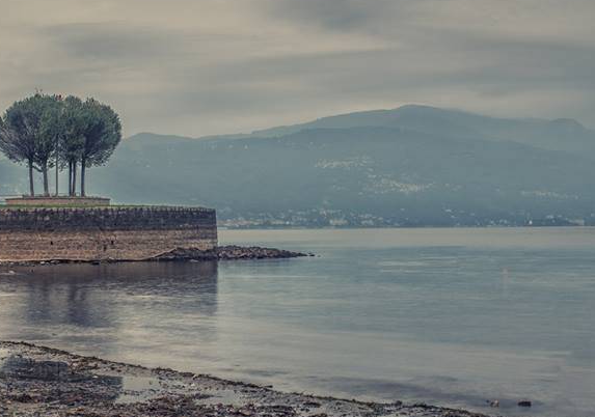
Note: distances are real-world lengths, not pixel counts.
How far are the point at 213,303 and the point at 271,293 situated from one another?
8.50 m

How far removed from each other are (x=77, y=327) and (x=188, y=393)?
45.0 ft

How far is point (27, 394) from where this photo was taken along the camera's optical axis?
1804cm

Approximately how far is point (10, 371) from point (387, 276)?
50177 mm

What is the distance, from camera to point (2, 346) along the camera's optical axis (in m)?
25.9

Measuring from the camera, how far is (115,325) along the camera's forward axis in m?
33.0

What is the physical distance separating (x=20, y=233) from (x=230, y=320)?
41.0 meters

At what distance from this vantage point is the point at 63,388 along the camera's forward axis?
1930 centimetres

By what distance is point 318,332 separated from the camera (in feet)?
113

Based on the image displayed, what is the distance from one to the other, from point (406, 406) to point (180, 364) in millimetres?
7304

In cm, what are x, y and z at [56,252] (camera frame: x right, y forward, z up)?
(-2088, 7250, -388)

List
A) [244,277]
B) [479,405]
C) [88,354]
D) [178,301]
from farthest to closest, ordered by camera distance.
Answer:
[244,277]
[178,301]
[88,354]
[479,405]

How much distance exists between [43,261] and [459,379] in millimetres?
53780

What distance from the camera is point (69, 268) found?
67.3 m

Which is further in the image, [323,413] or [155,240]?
[155,240]

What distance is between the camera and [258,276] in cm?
6564

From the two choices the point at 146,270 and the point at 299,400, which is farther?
the point at 146,270

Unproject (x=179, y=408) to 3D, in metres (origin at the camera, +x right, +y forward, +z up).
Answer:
(-2.46, 17.72, -4.15)

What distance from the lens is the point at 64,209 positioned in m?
73.9

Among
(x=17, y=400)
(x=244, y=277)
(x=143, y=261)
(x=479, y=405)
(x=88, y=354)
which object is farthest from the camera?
(x=143, y=261)

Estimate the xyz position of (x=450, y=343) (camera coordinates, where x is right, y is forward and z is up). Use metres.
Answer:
(5.57, 32.24, -4.97)

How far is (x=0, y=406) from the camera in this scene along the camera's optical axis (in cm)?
1671

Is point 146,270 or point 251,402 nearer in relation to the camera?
point 251,402
